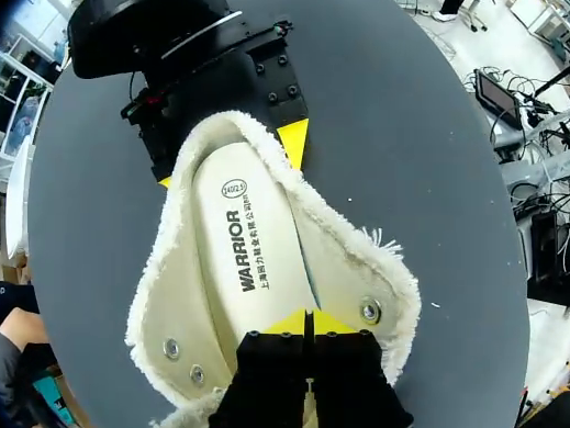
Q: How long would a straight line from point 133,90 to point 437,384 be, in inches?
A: 17.8 in
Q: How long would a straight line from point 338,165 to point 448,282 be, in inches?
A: 5.1 in
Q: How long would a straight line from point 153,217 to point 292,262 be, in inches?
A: 5.4 in
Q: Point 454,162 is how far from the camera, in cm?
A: 15.6 cm
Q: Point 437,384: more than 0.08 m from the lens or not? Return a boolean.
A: True
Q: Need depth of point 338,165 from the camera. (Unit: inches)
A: 6.6 in
